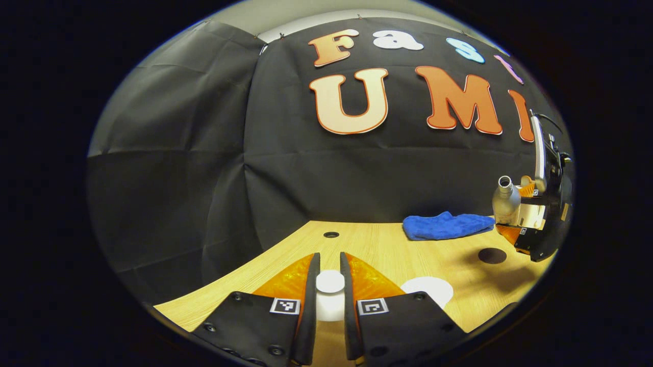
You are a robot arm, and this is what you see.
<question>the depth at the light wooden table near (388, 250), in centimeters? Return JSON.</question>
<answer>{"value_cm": 40.2}</answer>
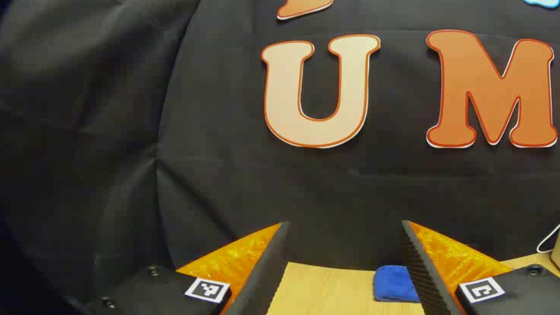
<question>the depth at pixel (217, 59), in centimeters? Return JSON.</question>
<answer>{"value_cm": 67.8}</answer>
